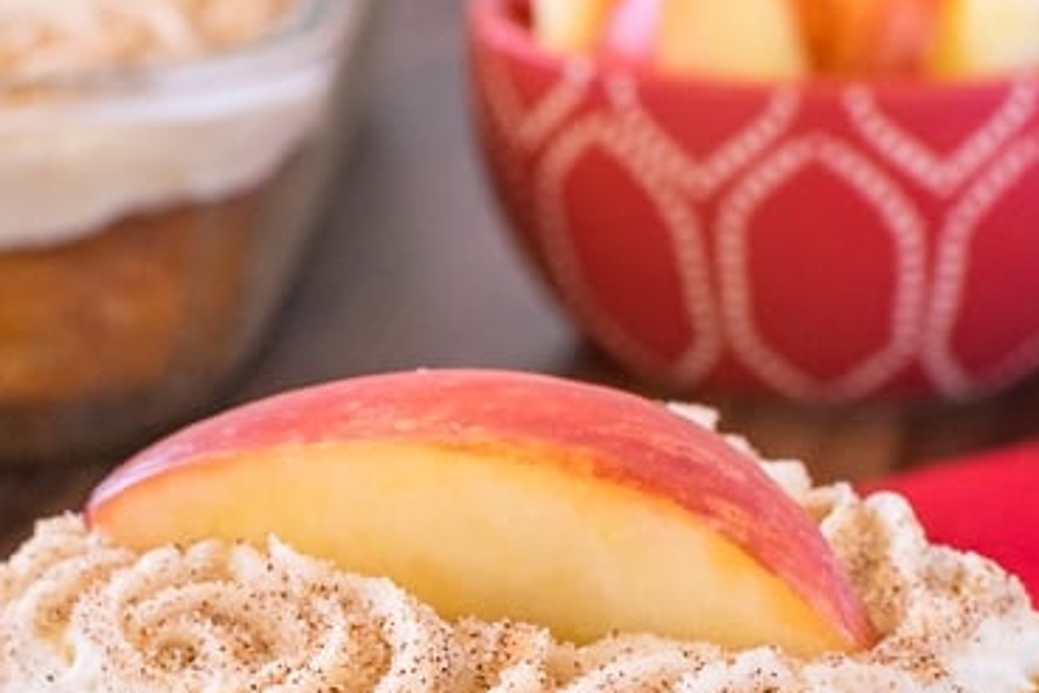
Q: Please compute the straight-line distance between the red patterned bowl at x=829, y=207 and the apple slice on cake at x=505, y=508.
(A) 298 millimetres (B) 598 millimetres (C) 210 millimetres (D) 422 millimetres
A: (C) 210 millimetres
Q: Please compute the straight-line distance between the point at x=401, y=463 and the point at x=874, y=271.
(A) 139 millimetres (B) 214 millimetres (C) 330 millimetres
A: (B) 214 millimetres
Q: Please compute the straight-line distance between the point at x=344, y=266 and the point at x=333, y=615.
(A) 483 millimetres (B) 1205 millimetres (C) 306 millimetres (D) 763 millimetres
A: (C) 306 millimetres
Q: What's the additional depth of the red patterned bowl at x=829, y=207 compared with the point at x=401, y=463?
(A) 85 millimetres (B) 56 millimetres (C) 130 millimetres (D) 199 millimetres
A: (D) 199 millimetres
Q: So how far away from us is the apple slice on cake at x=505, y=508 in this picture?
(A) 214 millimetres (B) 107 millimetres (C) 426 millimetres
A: (C) 426 millimetres
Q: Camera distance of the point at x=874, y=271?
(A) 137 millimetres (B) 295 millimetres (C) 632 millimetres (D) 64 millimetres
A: (C) 632 millimetres
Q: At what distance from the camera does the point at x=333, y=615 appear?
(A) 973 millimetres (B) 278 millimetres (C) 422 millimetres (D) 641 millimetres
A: (C) 422 millimetres
